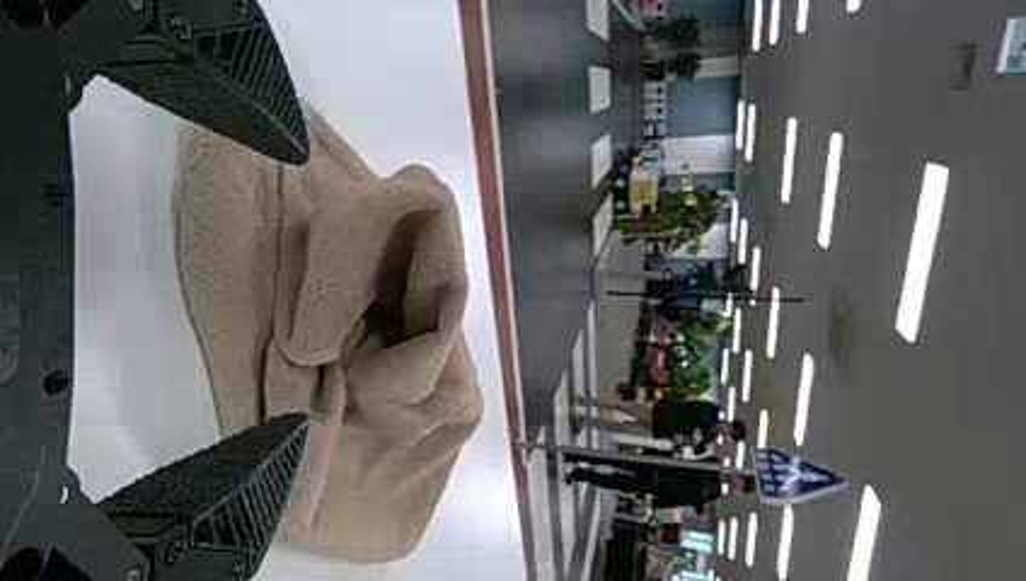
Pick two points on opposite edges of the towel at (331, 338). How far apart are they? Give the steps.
Real size ≈ 14.6 cm
Edge pixels: (204, 357), (460, 320)
Apparent size = √((460 − 204)² + (357 − 320)²) = 259 px
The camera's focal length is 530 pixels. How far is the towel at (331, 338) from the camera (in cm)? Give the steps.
Distance = focal length × real size / apparent size = 530 × 14.6 / 259 = 29.9 cm
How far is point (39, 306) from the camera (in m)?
0.09
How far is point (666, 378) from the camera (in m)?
11.33
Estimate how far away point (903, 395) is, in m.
3.96
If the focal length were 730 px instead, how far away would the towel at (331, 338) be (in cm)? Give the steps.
Distance = focal length × real size / apparent size = 730 × 14.6 / 259 = 41.2 cm
